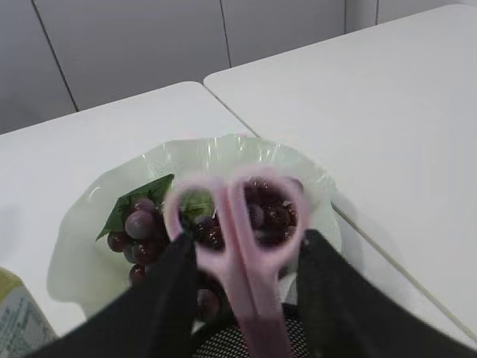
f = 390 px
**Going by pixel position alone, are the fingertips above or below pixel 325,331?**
Above

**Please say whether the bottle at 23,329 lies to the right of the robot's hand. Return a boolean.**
False

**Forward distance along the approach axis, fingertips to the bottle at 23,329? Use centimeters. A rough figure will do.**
3

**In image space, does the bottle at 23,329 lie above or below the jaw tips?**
Below

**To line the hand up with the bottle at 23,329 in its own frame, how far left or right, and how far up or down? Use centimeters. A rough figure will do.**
10 left / 6 down

